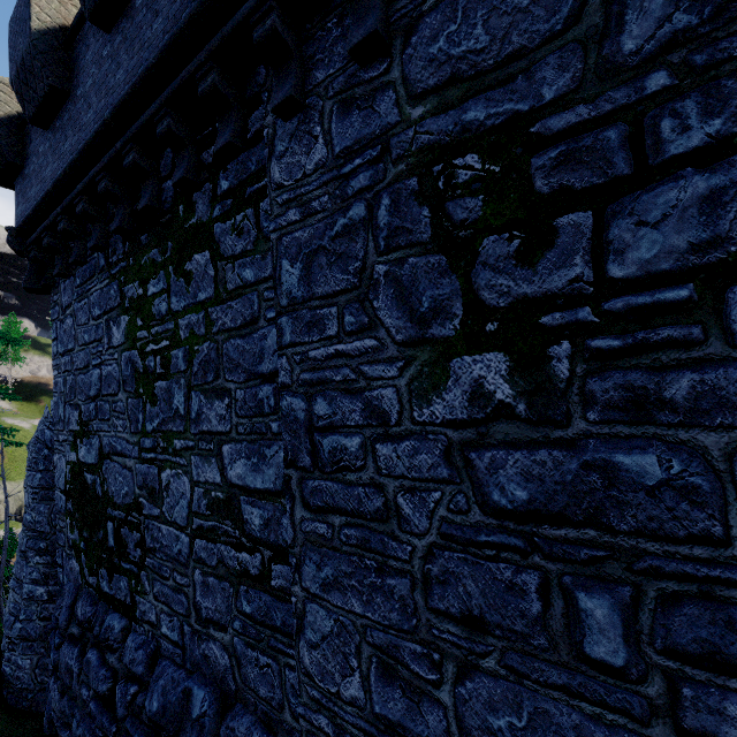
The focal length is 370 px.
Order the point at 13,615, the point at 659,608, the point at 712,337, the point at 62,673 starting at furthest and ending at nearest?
the point at 13,615 > the point at 62,673 > the point at 659,608 > the point at 712,337

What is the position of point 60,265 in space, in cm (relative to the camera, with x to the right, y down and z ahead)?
(-639, -214, 765)

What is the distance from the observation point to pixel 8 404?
56938 mm

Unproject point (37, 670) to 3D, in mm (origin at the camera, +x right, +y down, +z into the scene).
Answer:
(-7356, 6716, 8188)

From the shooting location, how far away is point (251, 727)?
13.1 feet

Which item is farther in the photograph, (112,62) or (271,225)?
(112,62)

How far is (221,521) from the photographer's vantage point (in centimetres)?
453

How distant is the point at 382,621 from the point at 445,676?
1.97 ft

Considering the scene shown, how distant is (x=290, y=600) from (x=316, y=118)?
16.0 feet

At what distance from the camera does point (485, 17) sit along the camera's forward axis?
265 cm

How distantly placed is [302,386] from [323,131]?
8.16 ft

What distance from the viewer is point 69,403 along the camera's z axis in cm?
777

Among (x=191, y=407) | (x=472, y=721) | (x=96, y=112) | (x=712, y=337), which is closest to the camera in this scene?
(x=712, y=337)

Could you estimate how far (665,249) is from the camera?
205 centimetres

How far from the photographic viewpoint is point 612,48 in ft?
7.23

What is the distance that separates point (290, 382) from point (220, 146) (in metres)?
2.86

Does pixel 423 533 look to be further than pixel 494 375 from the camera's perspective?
Yes

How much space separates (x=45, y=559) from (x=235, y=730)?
24.3 feet

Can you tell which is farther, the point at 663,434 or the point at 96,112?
the point at 96,112

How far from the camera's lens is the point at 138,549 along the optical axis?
5852 mm

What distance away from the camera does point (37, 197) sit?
7.49 meters

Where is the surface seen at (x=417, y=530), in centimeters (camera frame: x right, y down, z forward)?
(39, 130, 295)

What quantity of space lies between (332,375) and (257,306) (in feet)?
4.45
